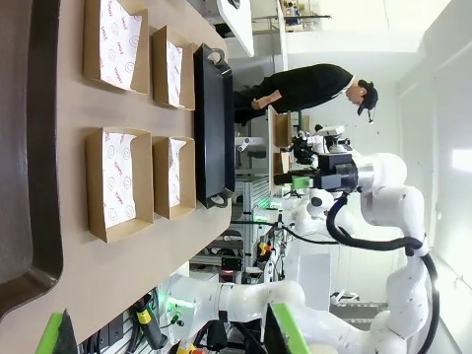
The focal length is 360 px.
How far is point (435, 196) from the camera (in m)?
2.945
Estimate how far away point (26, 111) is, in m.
0.329
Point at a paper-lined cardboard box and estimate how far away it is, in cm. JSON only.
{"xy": [116, 49], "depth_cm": 48.3}
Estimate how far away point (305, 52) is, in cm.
331.1
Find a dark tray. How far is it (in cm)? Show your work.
Pixel: (215, 135)
Endpoints: (213, 48), (216, 205)
Span in the image = √((216 - 213)² + (205 - 48)²) = 157 px
Physical span ≈ 41.6 cm
Depth = focal length × physical span / span in the image = 360 × 41.6 / 157 = 95.4 cm
